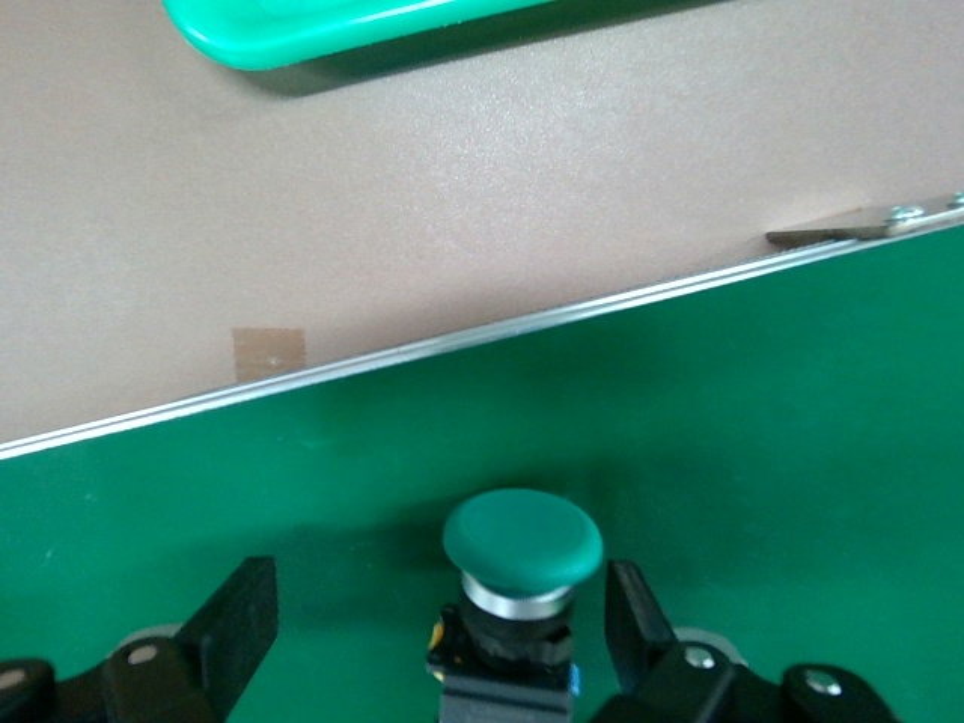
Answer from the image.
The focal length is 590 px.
the on-screen vertical direction for getting the green tray located at (246, 33) to the green button is down
The side of the image the green tray located at (246, 33) must move toward to reach the green button is the right.
